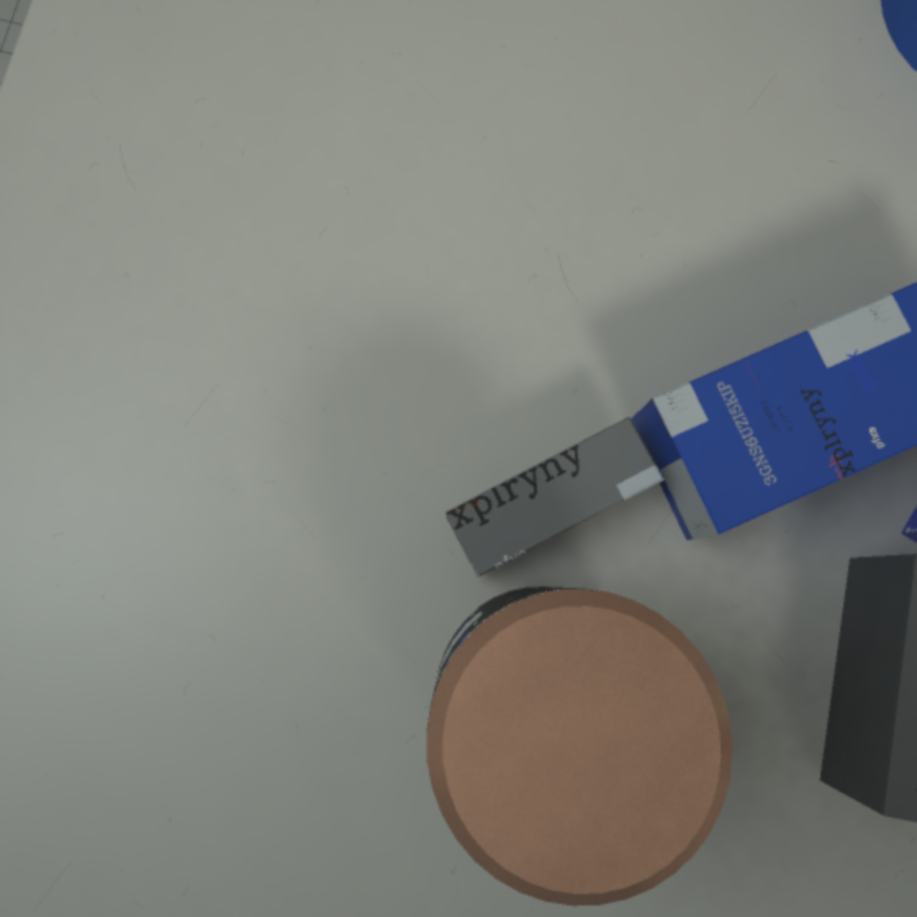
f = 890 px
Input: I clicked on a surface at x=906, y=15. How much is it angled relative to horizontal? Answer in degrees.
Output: 90 degrees
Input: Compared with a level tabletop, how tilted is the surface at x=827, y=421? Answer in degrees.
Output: 0 degrees
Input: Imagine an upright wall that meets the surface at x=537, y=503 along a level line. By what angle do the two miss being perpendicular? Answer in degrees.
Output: 0 degrees
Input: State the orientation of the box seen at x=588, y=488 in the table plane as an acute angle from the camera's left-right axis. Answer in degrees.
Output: 28 degrees
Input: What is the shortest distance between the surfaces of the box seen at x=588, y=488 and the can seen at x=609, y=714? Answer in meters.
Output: 0.009 m
